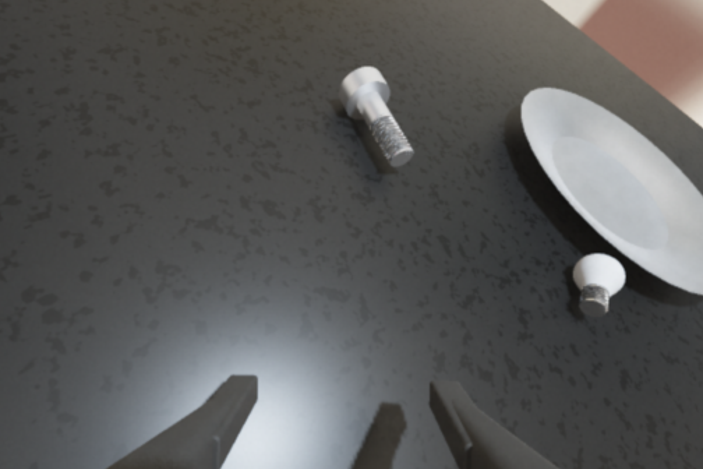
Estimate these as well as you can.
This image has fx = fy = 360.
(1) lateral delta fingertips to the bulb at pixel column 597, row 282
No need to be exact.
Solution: 15 cm right
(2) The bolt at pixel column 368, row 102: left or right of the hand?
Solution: right
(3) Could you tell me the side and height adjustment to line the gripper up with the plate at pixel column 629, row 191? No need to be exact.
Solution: 26 cm right, 9 cm up
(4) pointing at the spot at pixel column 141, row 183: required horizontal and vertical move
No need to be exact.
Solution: 9 cm left, 8 cm up
